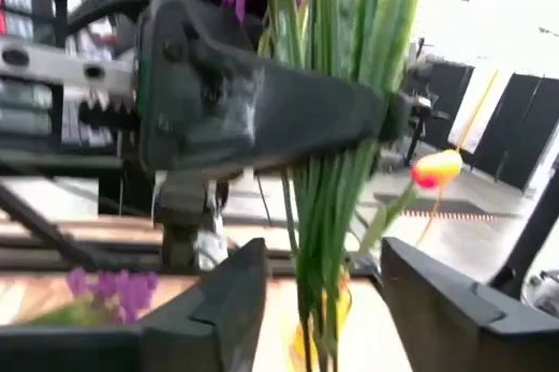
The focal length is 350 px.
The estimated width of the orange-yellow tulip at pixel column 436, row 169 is 3.2 centimeters.
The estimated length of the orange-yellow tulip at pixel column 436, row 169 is 4.7 centimeters.
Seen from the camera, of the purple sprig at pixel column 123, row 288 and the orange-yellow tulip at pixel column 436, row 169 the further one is the purple sprig.
